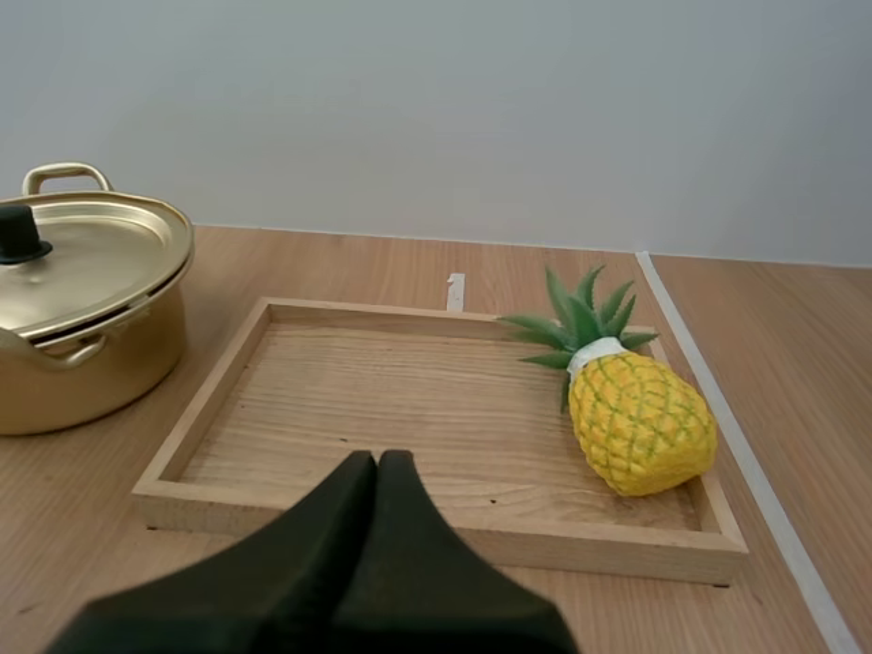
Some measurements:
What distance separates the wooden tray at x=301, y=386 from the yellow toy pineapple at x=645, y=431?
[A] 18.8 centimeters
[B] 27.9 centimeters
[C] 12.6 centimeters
A

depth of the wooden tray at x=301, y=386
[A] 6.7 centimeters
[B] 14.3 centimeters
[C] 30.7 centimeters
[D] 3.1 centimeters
C

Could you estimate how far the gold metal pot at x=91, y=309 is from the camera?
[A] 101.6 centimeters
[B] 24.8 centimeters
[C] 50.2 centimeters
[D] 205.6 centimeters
B

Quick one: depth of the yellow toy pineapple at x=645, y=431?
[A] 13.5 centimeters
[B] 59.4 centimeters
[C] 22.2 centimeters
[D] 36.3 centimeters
C

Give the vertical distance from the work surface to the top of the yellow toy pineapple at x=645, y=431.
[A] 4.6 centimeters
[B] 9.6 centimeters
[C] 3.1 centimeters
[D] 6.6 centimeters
D

